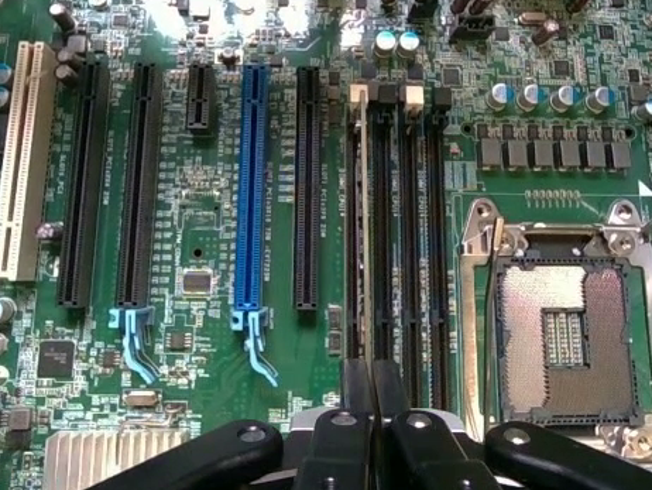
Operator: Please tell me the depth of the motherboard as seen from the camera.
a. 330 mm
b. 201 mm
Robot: b.
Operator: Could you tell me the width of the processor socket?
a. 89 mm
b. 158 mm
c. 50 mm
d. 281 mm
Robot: c.
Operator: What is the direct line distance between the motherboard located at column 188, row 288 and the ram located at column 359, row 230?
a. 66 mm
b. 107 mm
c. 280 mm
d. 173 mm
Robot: a.
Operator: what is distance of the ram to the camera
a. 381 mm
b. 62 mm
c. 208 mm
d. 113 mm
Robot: c.
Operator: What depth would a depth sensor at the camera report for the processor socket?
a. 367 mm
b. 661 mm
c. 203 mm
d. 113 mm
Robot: c.
